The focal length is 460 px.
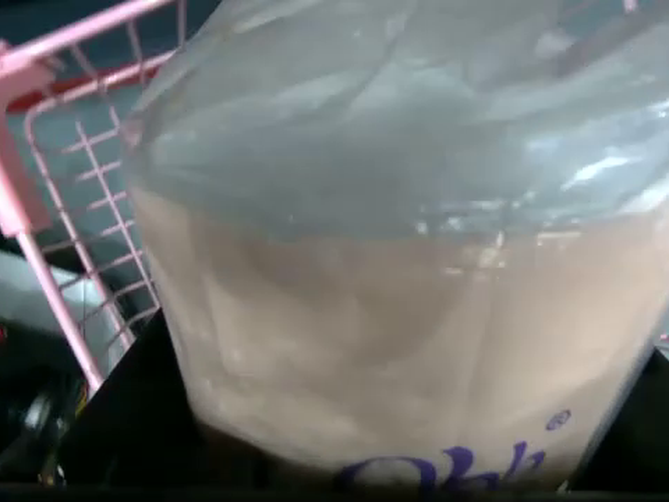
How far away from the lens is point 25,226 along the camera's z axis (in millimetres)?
212

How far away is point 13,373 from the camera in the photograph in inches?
26.71

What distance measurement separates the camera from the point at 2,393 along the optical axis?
69.7cm

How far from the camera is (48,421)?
755mm

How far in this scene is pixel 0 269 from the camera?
649 mm

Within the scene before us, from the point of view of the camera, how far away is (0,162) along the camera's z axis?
0.209 m

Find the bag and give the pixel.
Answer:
[427, 279]

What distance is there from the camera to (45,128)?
837 millimetres
